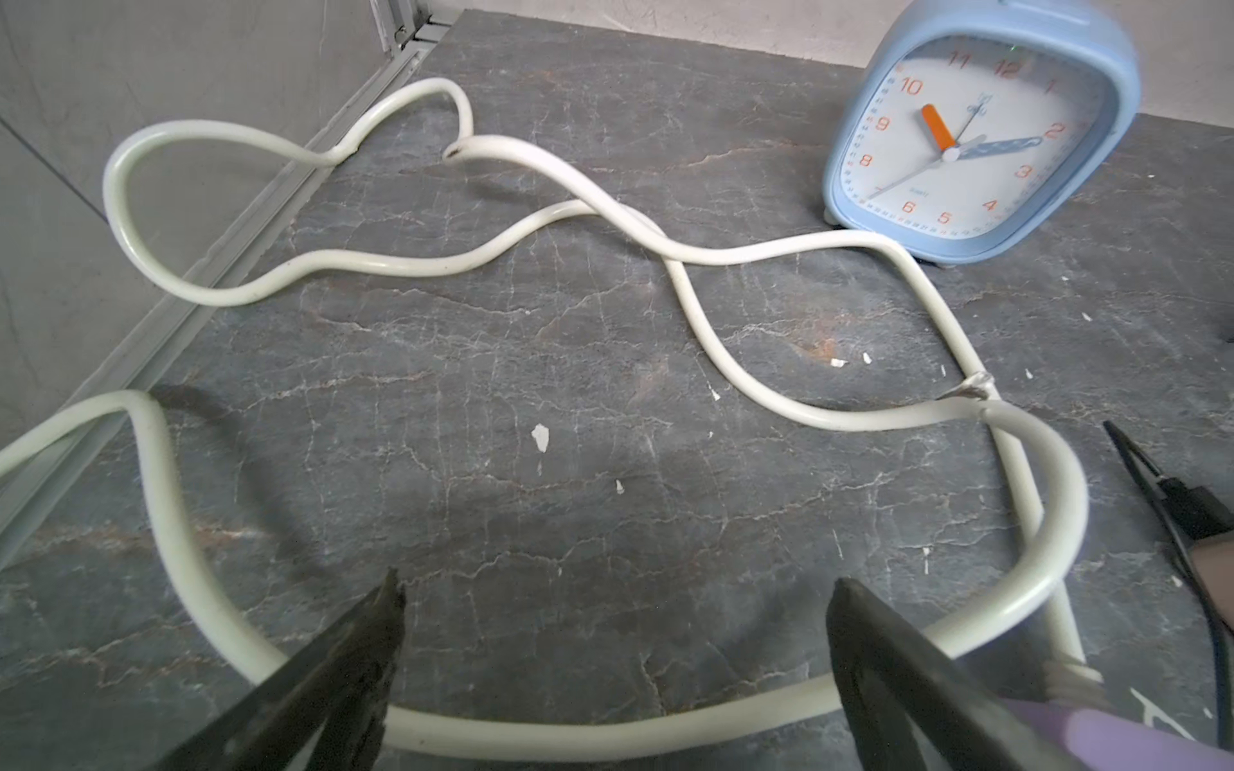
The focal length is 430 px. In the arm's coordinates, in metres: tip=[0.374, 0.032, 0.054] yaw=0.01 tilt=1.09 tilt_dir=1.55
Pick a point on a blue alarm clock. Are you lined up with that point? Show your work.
Blue alarm clock: pixel (982, 134)
Spot straight below the gripper: (607, 634)
Offset right in the picture ≈ 0.150 m
Offset up in the picture ≈ 0.159 m
Picture right, in the arm's axes = (cos(yaw), sin(yaw)) = (cos(0.01), sin(0.01)) = (1.000, 0.010)
Picture up, in the arm's axes = (-sin(yaw), cos(yaw)) = (-0.010, 1.000)
Move = offset right * picture right + offset up * picture up = 0.150 * (1.000, 0.010) + 0.159 * (-0.010, 1.000) = (0.148, 0.161) m
Goal = tip + move = (0.374, 0.032) + (0.148, 0.161) = (0.522, 0.193) m
Distance to move = sqrt(0.148^2 + 0.161^2) = 0.219 m
Lined up (within 0.02 m)? 0.219 >= 0.02, so no
